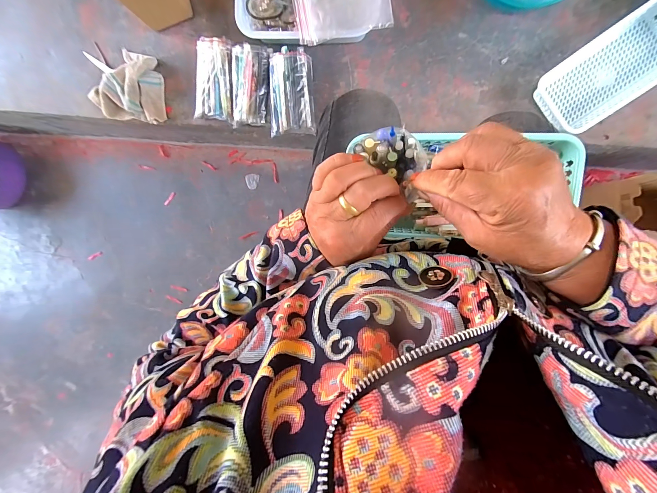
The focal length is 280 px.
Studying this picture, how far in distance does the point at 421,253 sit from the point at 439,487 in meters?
0.160

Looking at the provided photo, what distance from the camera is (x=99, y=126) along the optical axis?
0.761 metres

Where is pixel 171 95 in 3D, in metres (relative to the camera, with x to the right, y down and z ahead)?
(-0.374, -0.359, 0.674)

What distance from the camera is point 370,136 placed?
0.260m

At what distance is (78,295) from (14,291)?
24.0 cm

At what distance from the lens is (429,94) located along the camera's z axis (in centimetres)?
60.8

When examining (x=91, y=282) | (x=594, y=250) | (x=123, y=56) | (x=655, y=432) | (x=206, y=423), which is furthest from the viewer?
(x=91, y=282)

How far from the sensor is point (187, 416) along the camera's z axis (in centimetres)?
16.5

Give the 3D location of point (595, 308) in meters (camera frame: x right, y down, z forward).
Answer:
(0.175, 0.041, 0.185)

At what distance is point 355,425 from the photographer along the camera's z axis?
12.3 centimetres

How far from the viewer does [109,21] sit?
0.690m

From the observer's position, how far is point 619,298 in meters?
0.182

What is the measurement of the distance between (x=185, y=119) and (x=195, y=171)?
0.216 metres

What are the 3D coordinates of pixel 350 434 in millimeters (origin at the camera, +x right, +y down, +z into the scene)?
(10, 81, 122)

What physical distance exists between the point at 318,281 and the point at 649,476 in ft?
0.624

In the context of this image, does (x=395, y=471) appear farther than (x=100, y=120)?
No

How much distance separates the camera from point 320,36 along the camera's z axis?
1.806 ft

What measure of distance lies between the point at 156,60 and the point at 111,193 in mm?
473

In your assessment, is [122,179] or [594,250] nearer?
[594,250]

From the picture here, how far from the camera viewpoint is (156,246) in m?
0.885

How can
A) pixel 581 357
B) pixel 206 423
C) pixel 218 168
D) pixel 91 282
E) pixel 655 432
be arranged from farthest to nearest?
pixel 91 282, pixel 218 168, pixel 206 423, pixel 581 357, pixel 655 432

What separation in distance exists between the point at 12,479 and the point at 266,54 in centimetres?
188.5

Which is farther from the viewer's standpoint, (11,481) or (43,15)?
(11,481)
